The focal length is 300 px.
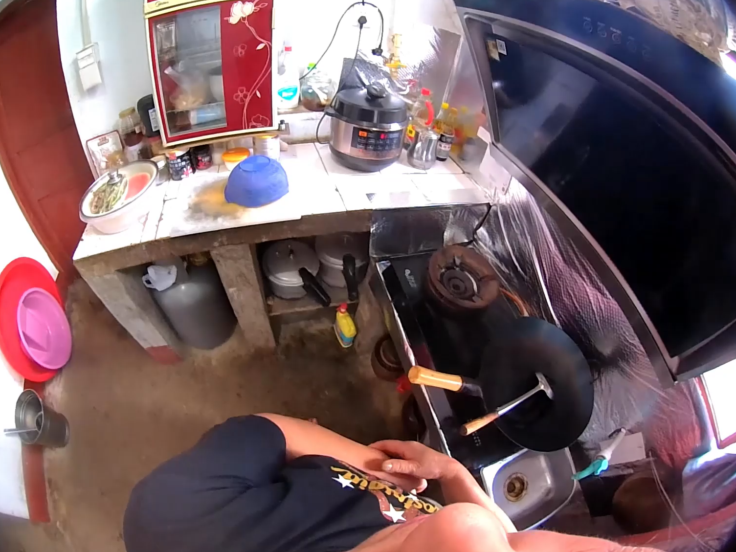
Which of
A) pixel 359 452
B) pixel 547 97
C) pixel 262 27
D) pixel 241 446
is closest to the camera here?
pixel 241 446

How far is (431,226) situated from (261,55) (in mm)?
844

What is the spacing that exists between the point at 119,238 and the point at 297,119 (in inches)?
32.74

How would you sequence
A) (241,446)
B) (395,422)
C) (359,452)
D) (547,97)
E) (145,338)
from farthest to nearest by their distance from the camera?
(395,422) > (145,338) > (547,97) > (359,452) > (241,446)

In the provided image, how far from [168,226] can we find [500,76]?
4.235ft

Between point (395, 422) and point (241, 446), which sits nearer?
point (241, 446)

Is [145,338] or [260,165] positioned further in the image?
[145,338]

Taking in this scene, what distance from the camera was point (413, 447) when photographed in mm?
418

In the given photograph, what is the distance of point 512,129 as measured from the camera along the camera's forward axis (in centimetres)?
104.9

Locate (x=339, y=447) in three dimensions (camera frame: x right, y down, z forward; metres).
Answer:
(-0.039, 0.252, 0.390)

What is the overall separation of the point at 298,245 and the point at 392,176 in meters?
0.487

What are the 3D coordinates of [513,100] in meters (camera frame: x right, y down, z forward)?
(0.602, -0.709, 0.964)

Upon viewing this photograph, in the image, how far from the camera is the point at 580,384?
2.249 ft

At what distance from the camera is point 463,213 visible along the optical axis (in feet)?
3.658

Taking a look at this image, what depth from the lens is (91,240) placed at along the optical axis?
69.7 cm

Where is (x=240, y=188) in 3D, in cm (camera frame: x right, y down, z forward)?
(-38.6, -26.6, 82.5)

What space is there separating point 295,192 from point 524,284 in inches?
34.26

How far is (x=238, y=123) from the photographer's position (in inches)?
33.27

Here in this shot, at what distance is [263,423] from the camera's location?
1.107 ft

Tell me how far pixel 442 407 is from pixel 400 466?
1.343 ft

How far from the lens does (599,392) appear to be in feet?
2.254

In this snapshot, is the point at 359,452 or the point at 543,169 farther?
the point at 543,169

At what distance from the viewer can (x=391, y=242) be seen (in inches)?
42.83
